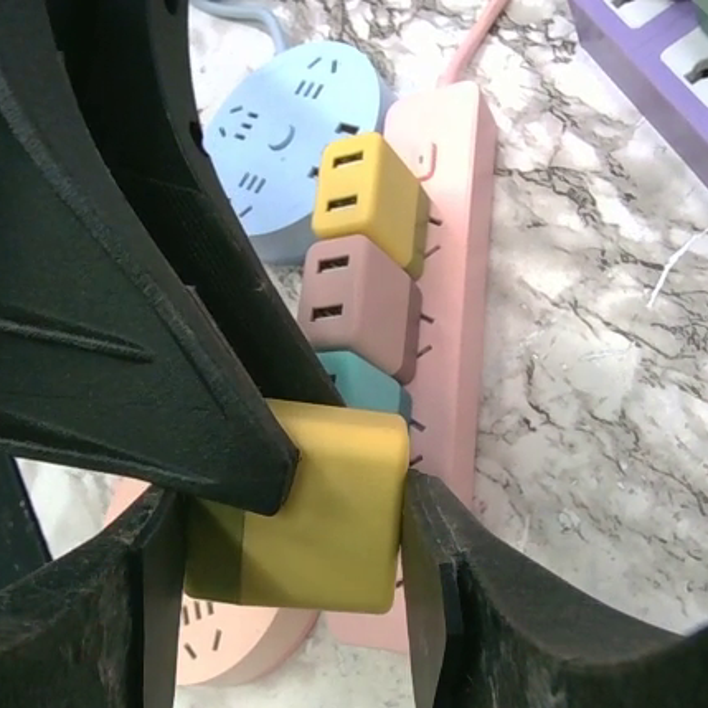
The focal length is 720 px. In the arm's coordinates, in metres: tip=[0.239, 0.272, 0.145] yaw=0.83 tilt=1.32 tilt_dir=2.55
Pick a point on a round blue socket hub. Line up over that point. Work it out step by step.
Round blue socket hub: at (311, 99)
Spot straight below the gripper: (300, 489)
Error right in the picture ≈ -0.057 m
Error up in the picture ≈ 0.224 m
Picture right, in the arm's axes = (cos(yaw), sin(yaw)) = (cos(0.83), sin(0.83)) = (0.675, 0.738)
Picture up, in the arm's axes = (-sin(yaw), cos(yaw)) = (-0.738, 0.675)
Move = error right × picture right + error up × picture up = -0.057 × (0.675, 0.738) + 0.224 × (-0.738, 0.675) = (-0.204, 0.109) m
Goal = tip + move = (0.239, 0.272) + (-0.204, 0.109) = (0.035, 0.381) m
Distance to move = √((-0.204)² + 0.109²) = 0.231 m
Lined up to begin with (within 0.02 m)? 0.231 ≥ 0.02, so no
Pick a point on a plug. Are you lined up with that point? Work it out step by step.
Plug: at (360, 296)
Spot straight below the gripper: (300, 489)
Error right in the picture ≈ -0.014 m, after correcting for the viewing angle (in raw pixels, the point is right of the landing spot)
Error up in the picture ≈ 0.082 m
Picture right, in the arm's axes = (cos(yaw), sin(yaw)) = (cos(0.83), sin(0.83)) = (0.675, 0.738)
Picture up, in the arm's axes = (-sin(yaw), cos(yaw)) = (-0.738, 0.675)
Move = error right × picture right + error up × picture up = -0.014 × (0.675, 0.738) + 0.082 × (-0.738, 0.675) = (-0.070, 0.045) m
Goal = tip + move = (0.239, 0.272) + (-0.070, 0.045) = (0.169, 0.317) m
Distance to move = √((-0.070)² + 0.045²) = 0.083 m
Lined up (within 0.02 m)? 0.083 ≥ 0.02, so no
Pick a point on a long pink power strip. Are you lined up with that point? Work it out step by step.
Long pink power strip: at (443, 131)
Spot straight below the gripper: (300, 489)
Error right in the picture ≈ 0.005 m
Error up in the picture ≈ 0.177 m
Picture right, in the arm's axes = (cos(yaw), sin(yaw)) = (cos(0.83), sin(0.83)) = (0.675, 0.738)
Picture up, in the arm's axes = (-sin(yaw), cos(yaw)) = (-0.738, 0.675)
Move = error right × picture right + error up × picture up = 0.005 × (0.675, 0.738) + 0.177 × (-0.738, 0.675) = (-0.127, 0.123) m
Goal = tip + move = (0.239, 0.272) + (-0.127, 0.123) = (0.112, 0.395) m
Distance to move = √((-0.127)² + 0.123²) = 0.177 m
Lined up (within 0.02 m)? 0.177 ≥ 0.02, so no
